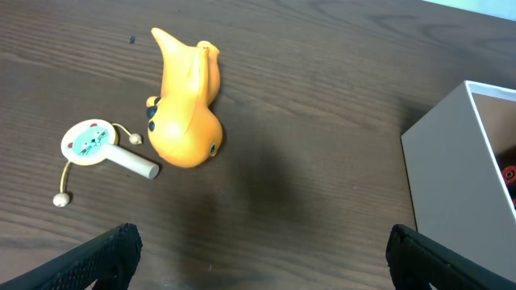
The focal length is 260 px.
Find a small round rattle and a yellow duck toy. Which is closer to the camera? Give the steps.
Small round rattle: at (90, 139), depth ≈ 26.0 cm
Yellow duck toy: at (185, 128), depth ≈ 22.1 cm
Comparison: 22.1 < 26.0
Closer: yellow duck toy
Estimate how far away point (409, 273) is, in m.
0.08
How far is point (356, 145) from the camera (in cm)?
31.3
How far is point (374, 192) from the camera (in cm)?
28.6
